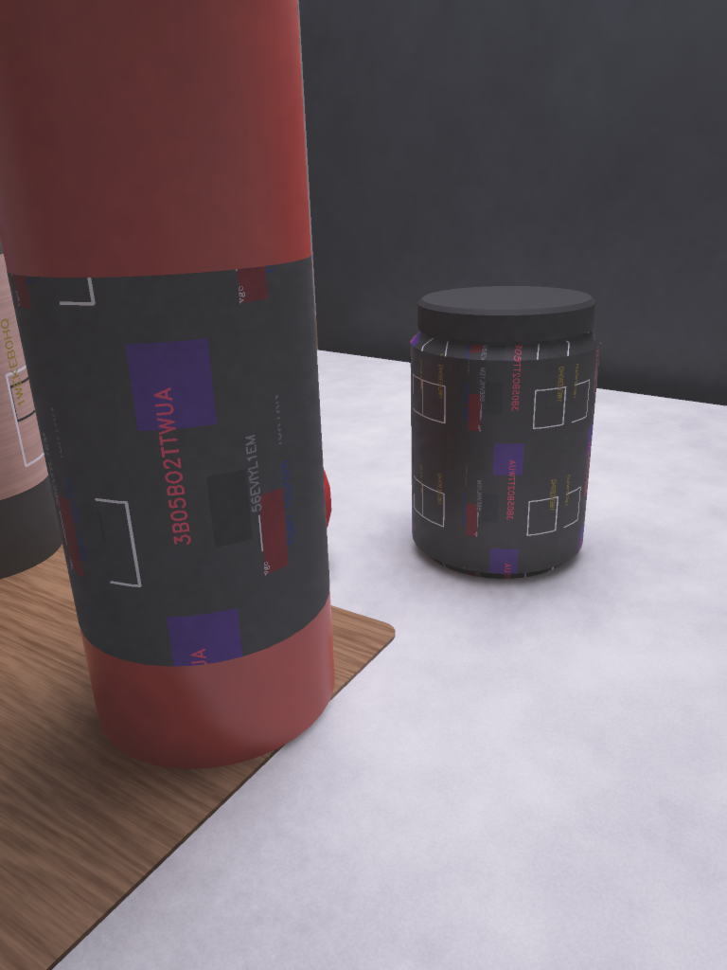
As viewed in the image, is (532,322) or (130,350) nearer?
(130,350)

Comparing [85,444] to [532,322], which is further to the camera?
[532,322]

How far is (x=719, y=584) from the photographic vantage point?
0.34 metres

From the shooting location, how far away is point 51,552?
387 millimetres

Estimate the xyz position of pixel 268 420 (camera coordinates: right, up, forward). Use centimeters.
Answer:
(-2.7, 1.8, 21.0)

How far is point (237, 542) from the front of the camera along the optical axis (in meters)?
0.22

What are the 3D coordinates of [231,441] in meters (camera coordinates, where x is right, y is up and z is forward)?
(-0.037, 0.012, 0.205)

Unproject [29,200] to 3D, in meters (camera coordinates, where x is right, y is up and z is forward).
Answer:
(-0.082, 0.070, 0.182)

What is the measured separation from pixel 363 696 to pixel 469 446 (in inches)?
4.66

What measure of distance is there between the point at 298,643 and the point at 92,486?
8.3 cm

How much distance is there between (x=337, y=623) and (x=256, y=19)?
222 millimetres

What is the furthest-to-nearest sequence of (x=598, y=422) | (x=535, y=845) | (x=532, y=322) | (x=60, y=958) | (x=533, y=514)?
(x=598, y=422)
(x=533, y=514)
(x=532, y=322)
(x=535, y=845)
(x=60, y=958)

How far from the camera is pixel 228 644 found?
22.6 cm

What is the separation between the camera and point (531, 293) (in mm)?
349

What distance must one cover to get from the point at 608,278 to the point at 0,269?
515 mm

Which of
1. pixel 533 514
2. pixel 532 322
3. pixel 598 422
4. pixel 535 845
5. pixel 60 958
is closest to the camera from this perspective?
pixel 60 958

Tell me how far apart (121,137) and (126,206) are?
0.049 ft

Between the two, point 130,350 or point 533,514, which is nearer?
point 130,350

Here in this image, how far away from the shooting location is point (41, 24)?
0.16m

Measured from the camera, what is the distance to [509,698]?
0.890 ft

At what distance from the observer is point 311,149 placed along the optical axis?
82.6 cm

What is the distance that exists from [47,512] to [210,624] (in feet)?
0.66

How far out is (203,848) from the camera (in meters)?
0.21
